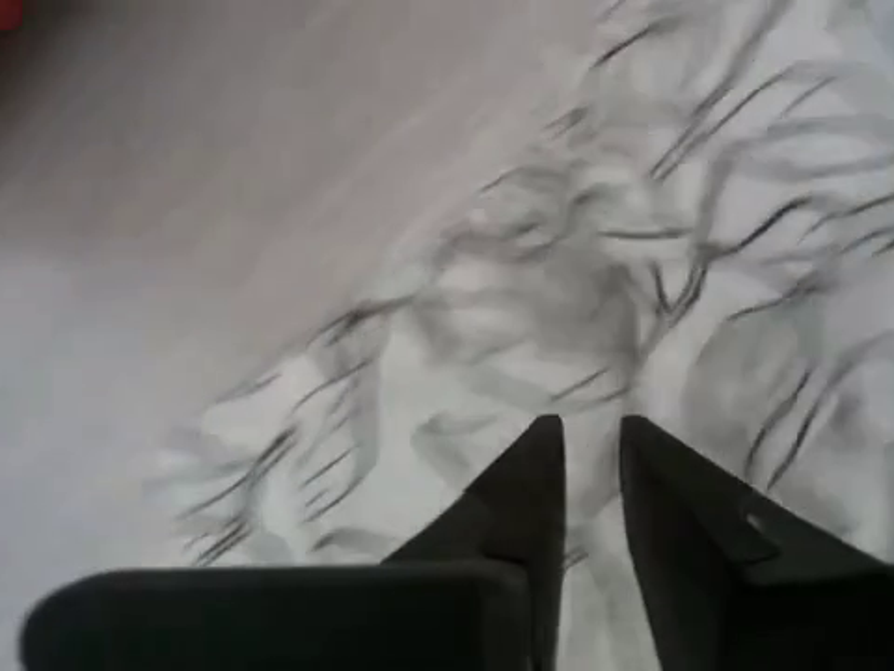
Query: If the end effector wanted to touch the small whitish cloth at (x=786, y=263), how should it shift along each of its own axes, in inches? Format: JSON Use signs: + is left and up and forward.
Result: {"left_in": -2.4, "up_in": 0.7, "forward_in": 2.8}
